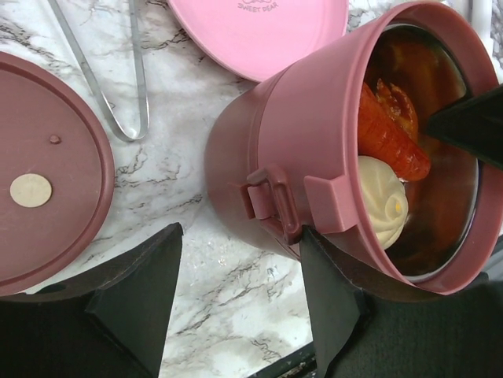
- which closer to fingertip, the maroon lid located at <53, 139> or the pink plate located at <255, 37>
- The maroon lid
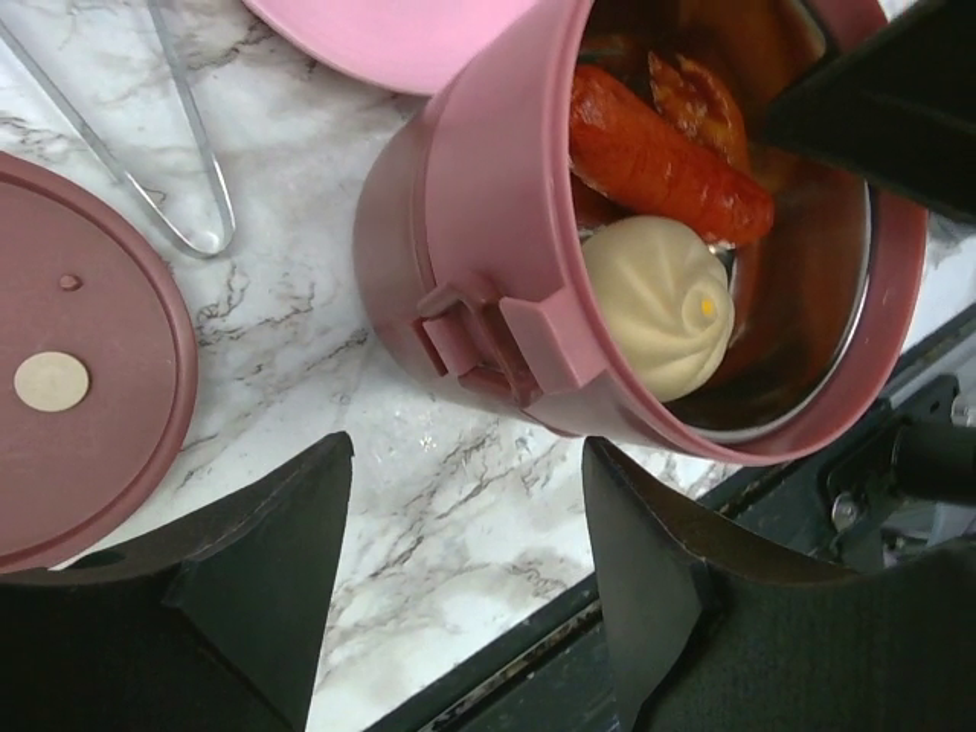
- which closer to fingertip, the pink plate located at <407, 46> or the maroon lid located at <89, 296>
- The maroon lid
